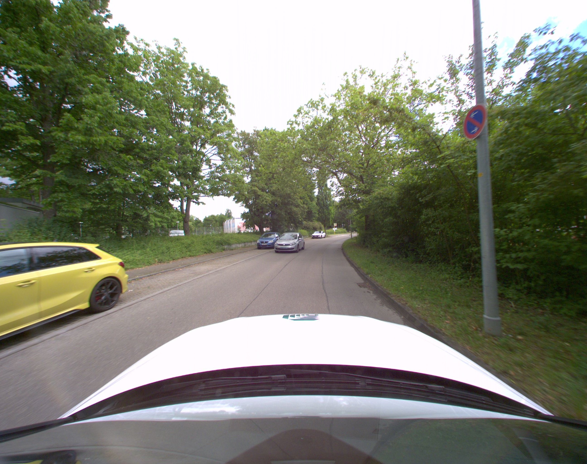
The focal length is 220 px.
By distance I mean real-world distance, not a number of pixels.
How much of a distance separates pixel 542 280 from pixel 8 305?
8604 millimetres

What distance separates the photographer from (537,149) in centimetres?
410

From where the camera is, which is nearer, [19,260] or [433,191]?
[19,260]

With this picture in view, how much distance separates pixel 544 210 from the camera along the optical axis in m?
4.09

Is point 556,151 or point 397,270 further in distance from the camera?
point 397,270

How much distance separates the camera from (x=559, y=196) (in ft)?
10.8

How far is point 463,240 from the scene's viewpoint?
6486 mm

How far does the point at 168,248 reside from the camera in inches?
504

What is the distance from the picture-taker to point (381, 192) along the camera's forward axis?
848 centimetres

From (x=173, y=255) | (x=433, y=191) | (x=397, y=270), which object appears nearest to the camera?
(x=433, y=191)

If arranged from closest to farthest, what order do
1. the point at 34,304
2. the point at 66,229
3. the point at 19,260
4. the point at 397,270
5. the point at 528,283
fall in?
the point at 34,304 → the point at 19,260 → the point at 528,283 → the point at 397,270 → the point at 66,229

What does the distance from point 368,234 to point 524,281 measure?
507 inches

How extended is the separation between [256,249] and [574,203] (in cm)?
1793

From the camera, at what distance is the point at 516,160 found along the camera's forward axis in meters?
4.97

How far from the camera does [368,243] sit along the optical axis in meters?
15.8

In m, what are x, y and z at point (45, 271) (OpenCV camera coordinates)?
(-3.88, 0.62, 3.39)

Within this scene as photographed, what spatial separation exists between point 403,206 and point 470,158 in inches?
139

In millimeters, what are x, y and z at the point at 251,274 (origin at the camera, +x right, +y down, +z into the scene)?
(-1673, 1584, 8026)

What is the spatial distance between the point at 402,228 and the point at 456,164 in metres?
4.58

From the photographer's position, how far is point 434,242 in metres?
6.89

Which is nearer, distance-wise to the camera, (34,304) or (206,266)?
(34,304)

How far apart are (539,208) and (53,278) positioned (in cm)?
860

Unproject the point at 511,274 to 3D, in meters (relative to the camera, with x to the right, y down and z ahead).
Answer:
(4.68, 0.95, 4.80)
